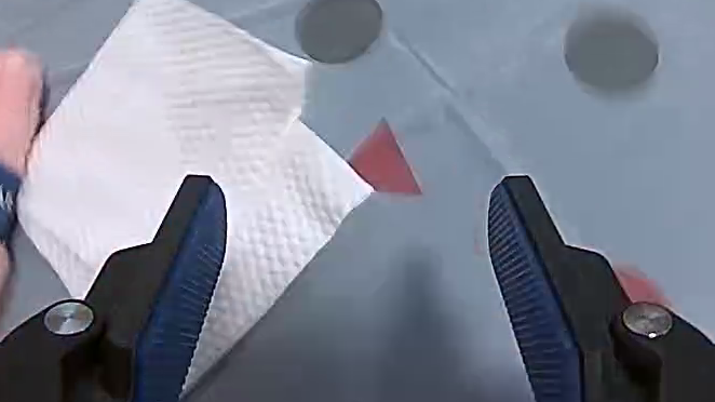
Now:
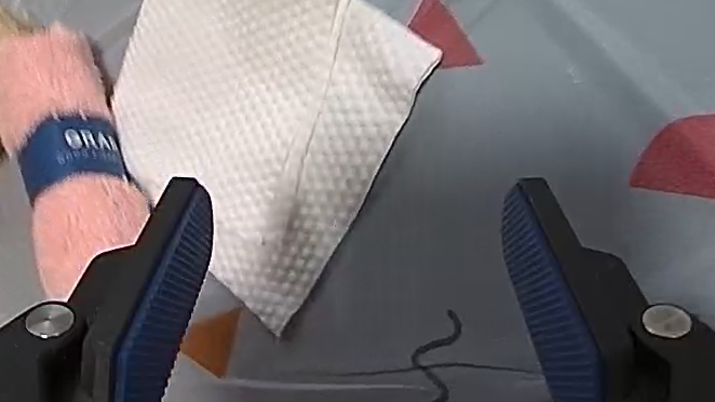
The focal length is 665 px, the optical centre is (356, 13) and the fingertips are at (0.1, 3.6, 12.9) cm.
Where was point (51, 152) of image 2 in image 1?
out of view
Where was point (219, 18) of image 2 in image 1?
[164, 105]
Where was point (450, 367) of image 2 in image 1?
out of view
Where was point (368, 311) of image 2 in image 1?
[272, 398]
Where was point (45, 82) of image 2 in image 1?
out of view
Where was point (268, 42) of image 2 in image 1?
[208, 140]
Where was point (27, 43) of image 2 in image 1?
out of view
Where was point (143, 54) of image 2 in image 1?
[76, 117]
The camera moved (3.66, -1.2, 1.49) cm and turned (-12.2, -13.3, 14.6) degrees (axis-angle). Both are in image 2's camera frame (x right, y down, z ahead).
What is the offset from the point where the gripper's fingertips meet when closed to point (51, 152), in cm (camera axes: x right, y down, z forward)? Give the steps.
In image 1: out of view, so can't triangulate
Depth ≈ 19.9 cm
Right of the camera ≈ -10.0 cm
Down from the camera ≈ 4.6 cm
From the fingertips = (right, down, depth) − fingertips = (-10.0, 4.6, 19.9) − (0.1, 3.6, 12.9) = (-10.1, 1.0, 7.0) cm
Is that point where the fingertips would close? no
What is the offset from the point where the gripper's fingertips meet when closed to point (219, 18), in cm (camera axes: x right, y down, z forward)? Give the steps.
In image 1: (164, 105)
Lens distortion: small
With the camera's turn undone = (164, 105) rotated by (12.2, 13.3, -14.6) degrees = (334, -13)
Disparity in x = 334 − 219 = 115 px
Pixels from centre = 334 − 356 = -22 px
Depth = (focal length × move right − pixels from centre × move ahead) ÷ disparity = (665 × 3.66 − (-22) × 1.49) ÷ 115 = (2433.9 − (-32.78)) ÷ 115 = 2466.68 ÷ 115 = 21.4 cm
Right of the camera = (x − centre x) × depth ÷ focal length = (219 − 356) × 21.4 ÷ 665 = -4.4 cm
Down from the camera = (y − centre y) × depth ÷ focal length = (18 − 13) × 21.4 ÷ 665 = 0.2 cm
From the fingertips = (right, down, depth) − fingertips = (-4.4, 0.2, 21.4) − (0.1, 3.6, 12.9) = (-4.5, -3.4, 8.5) cm
Is that point where the fingertips would close? no
